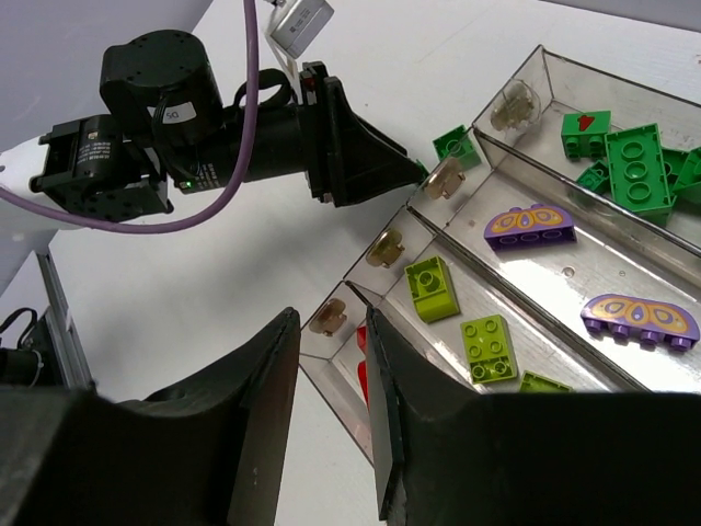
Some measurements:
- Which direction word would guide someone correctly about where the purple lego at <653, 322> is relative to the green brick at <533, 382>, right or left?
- Right.
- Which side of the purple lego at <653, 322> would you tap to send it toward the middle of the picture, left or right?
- Right.
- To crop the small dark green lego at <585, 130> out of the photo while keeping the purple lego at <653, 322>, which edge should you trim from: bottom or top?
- Top.
